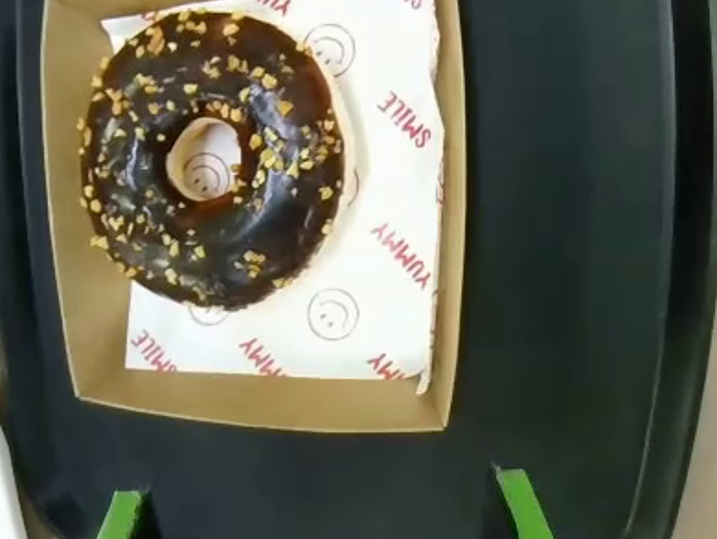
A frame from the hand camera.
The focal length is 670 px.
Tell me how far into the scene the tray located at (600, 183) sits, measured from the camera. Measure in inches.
8.2 inches
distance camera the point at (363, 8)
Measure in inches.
8.0 inches
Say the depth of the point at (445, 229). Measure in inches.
8.3 inches
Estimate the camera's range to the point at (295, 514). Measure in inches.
9.8 inches
